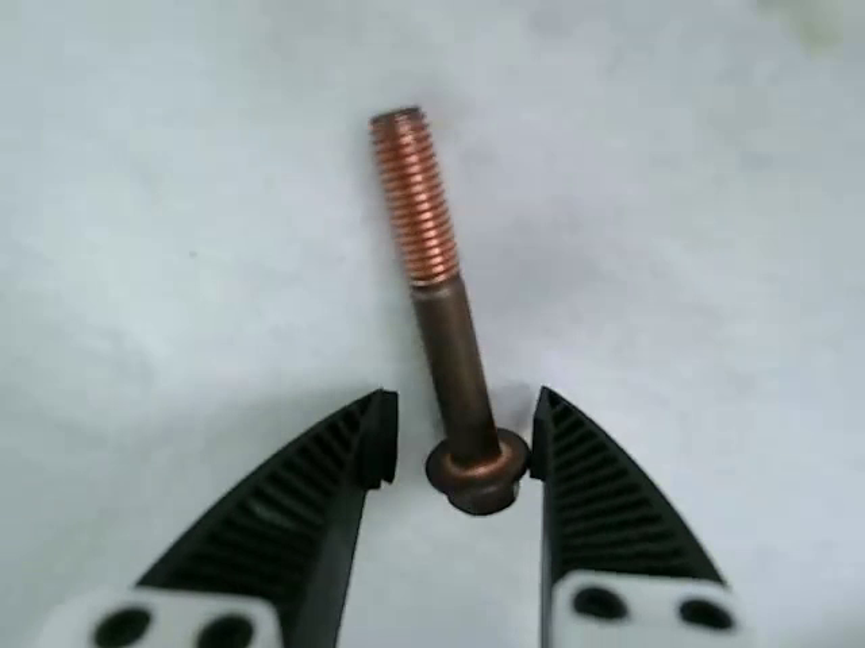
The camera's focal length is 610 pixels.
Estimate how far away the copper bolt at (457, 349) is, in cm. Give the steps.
Actual size ≈ 7.8 cm
Endpoints: (418, 108), (485, 514)
Apparent size = √((485 - 418)² + (514 - 108)²) = 411 px
Depth = focal length × actual size / apparent size = 610 × 7.8 / 411 = 11.6 cm
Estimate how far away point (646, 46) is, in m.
0.103
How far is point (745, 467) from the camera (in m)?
0.142
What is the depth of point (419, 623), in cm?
15.8
